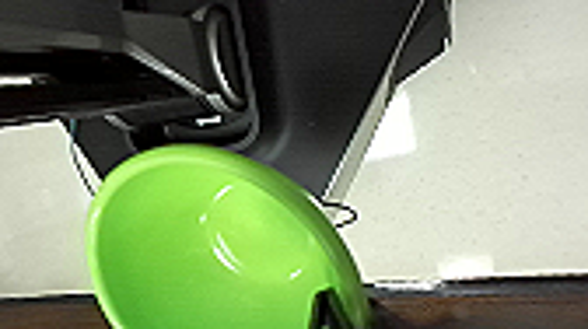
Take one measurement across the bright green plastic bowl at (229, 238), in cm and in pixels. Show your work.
Real size ≈ 11.4 cm
Edge pixels: (89, 238), (337, 238)
Apparent size = 337 - 89 = 248 px
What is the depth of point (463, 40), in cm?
61.8
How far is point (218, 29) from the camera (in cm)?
34.9
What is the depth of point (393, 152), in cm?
71.8
